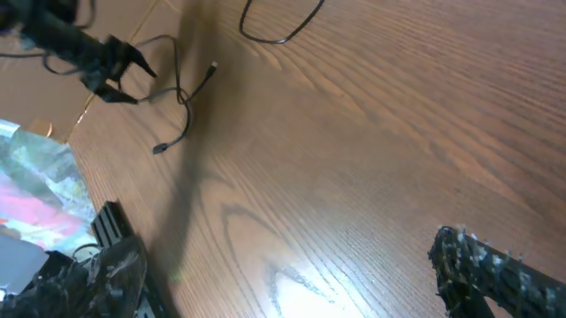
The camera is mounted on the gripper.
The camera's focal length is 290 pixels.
Q: If I drew a straight line from the point at column 190, row 162 to the colourful bag seen at column 35, row 189, how long would it be (cm)? Digits only.
A: 63.8
Q: The point at column 80, row 69 to the point at column 273, row 22, how far (cm)? Digits only.
A: 32.5
Q: How far would I have to move to get from the point at column 544, row 171 to the point at column 125, row 28 in a straight line (cm)? Digits only.
A: 86.2
